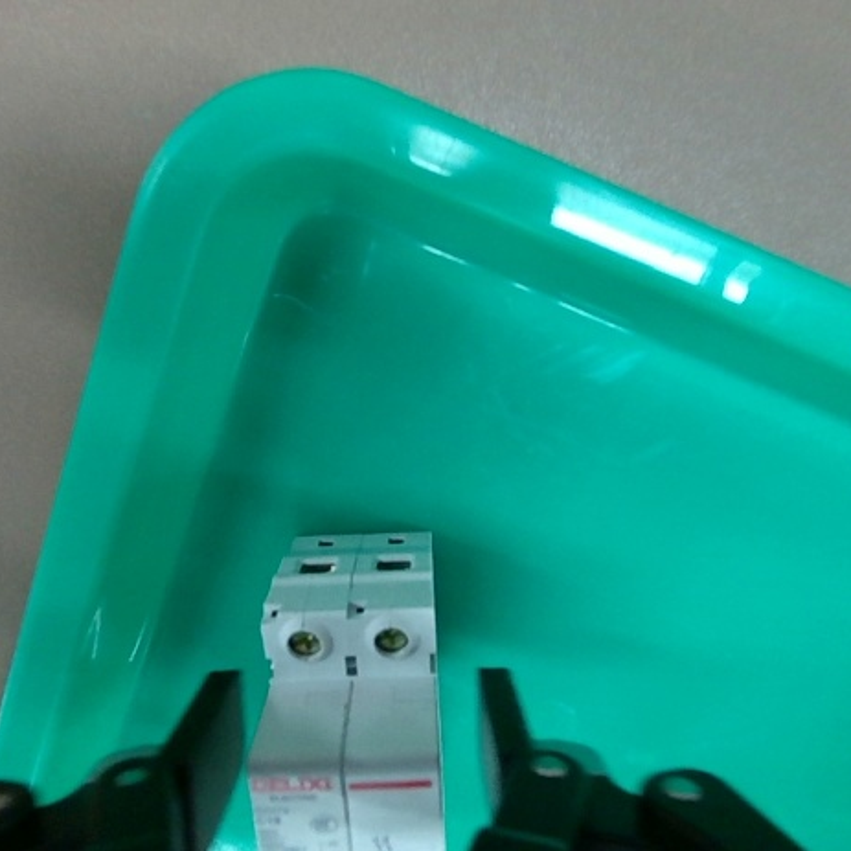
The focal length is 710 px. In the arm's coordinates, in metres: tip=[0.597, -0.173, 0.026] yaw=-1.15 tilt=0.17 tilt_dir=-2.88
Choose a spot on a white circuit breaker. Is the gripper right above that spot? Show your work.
White circuit breaker: at (353, 708)
Where the gripper would land: (358, 702)
Error right in the image ≈ 0.002 m
Error up in the image ≈ 0.016 m
Image right, in the arm's axes = (cos(yaw), sin(yaw)) = (cos(-1.15), sin(-1.15)) = (0.408, -0.913)
Image up, in the arm's axes = (-sin(yaw), cos(yaw)) = (0.913, 0.408)
Move = error right * image right + error up * image up = 0.002 * (0.408, -0.913) + 0.016 * (0.913, 0.408) = (0.015, 0.005) m
Target = tip + move = (0.597, -0.173) + (0.015, 0.005) = (0.612, -0.168) m
Length of the move = sqrt(0.015^2 + 0.005^2) = 0.016 m
Lined up (within 0.02 m)? 0.016 < 0.02, so yes
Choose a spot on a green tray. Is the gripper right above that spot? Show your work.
Green tray: at (272, 158)
Where the gripper would land: (358, 702)
Error right in the image ≈ -0.013 m
Error up in the image ≈ 0.118 m
Image right, in the arm's axes = (cos(yaw), sin(yaw)) = (cos(-1.15), sin(-1.15)) = (0.408, -0.913)
Image up, in the arm's axes = (-sin(yaw), cos(yaw)) = (0.913, 0.408)
Move = error right * image right + error up * image up = -0.013 * (0.408, -0.913) + 0.118 * (0.913, 0.408) = (0.102, 0.060) m
Target = tip + move = (0.597, -0.173) + (0.102, 0.060) = (0.699, -0.113) m
Length of the move = sqrt(0.102^2 + 0.060^2) = 0.118 m
Lined up (within 0.02 m)? 0.118 >= 0.02, so no
